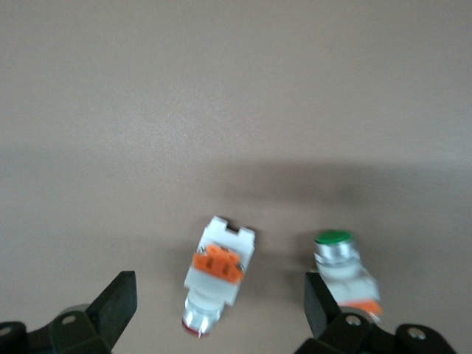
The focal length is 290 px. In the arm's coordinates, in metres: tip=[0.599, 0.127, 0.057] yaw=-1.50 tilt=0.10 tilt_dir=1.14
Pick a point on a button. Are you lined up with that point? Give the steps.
Button: pixel (214, 270)
Going straight down, the gripper lands at: (227, 267)
Error right in the image ≈ -0.009 m
Error up in the image ≈ -0.002 m
Image right, in the arm's axes = (cos(yaw), sin(yaw)) = (cos(-1.50), sin(-1.50)) = (0.071, -0.997)
Image up, in the arm's axes = (-sin(yaw), cos(yaw)) = (0.997, 0.071)
Move = error right × image right + error up × image up = -0.009 × (0.071, -0.997) + (-0.002) × (0.997, 0.071) = (-0.003, 0.009) m
Target = tip + move = (0.599, 0.127) + (-0.003, 0.009) = (0.596, 0.136) m
Distance to move = √((-0.003)² + 0.009²) = 0.009 m
Lined up (within 0.02 m)? 0.009 < 0.02, so yes
